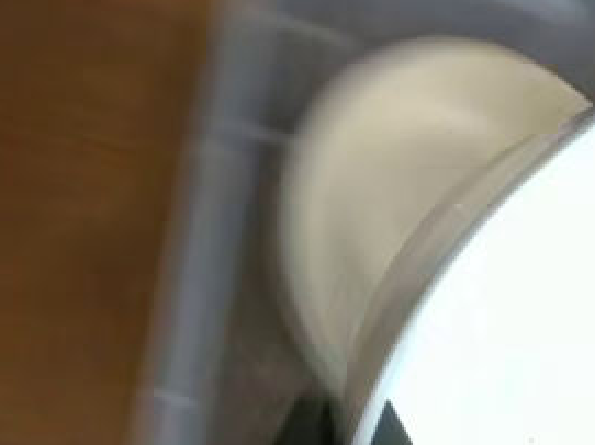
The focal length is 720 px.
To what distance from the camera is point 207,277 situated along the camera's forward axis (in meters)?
0.37

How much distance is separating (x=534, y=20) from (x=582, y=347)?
0.41 meters

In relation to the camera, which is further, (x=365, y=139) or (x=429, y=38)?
(x=429, y=38)

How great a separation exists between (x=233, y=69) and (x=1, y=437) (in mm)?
214

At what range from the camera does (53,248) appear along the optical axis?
1.141 ft

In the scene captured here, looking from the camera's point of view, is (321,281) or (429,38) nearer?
(321,281)

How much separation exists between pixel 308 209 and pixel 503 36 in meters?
0.22

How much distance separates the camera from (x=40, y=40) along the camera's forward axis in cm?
36.9

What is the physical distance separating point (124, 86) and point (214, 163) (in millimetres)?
61

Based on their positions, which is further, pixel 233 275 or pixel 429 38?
pixel 429 38

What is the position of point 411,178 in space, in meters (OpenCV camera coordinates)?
(0.061, -0.024, 0.378)

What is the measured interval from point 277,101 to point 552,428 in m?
0.30

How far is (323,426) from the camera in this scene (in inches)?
3.29

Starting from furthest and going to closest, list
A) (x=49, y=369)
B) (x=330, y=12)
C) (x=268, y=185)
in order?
1. (x=330, y=12)
2. (x=268, y=185)
3. (x=49, y=369)

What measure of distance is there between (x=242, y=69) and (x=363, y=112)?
0.283 ft

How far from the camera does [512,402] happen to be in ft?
0.38

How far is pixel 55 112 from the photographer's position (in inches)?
14.30

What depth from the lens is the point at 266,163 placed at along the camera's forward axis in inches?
15.34

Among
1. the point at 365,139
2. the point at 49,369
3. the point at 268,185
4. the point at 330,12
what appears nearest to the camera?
the point at 49,369

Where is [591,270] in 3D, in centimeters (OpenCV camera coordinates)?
(4.8, 0.8, 11.3)

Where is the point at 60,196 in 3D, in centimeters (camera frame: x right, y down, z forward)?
(-11.4, -1.3, 35.5)

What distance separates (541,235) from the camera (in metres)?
0.11

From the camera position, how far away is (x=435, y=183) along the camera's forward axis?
0.38 m
